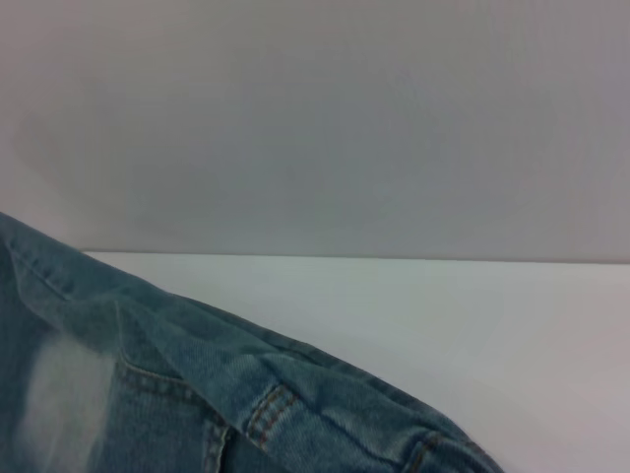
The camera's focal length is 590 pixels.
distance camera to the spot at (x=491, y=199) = 38.4 cm
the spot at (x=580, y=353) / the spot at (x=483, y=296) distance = 7.5 cm
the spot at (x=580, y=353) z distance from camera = 31.6 cm
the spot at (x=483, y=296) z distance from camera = 37.9 cm
